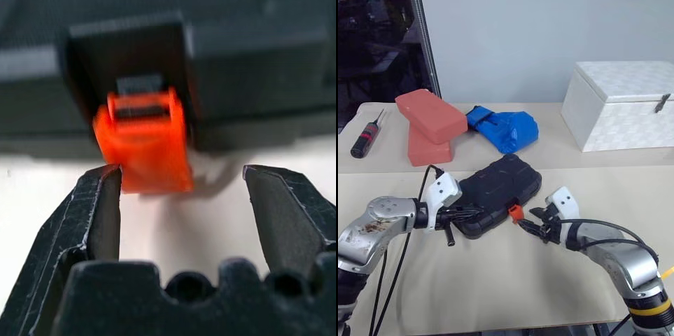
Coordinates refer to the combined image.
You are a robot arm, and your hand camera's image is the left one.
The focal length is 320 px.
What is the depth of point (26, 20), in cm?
10.0
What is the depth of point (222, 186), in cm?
13.4
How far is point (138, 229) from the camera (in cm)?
13.1
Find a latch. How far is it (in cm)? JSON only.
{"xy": [147, 147], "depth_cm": 10.6}
